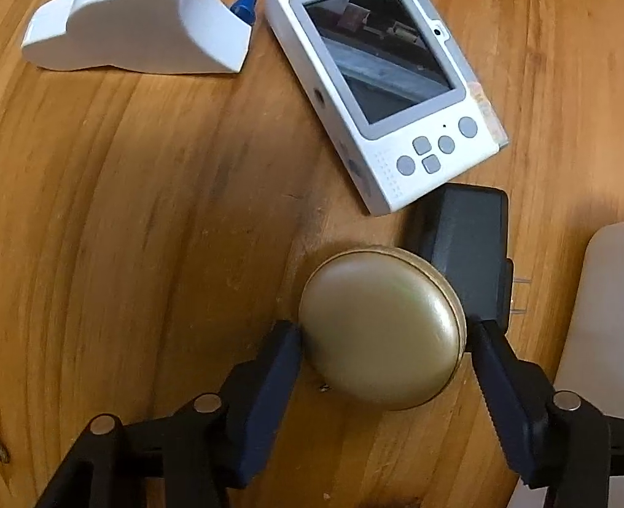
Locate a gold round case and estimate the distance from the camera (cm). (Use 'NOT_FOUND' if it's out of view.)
(382, 334), 10.4 cm
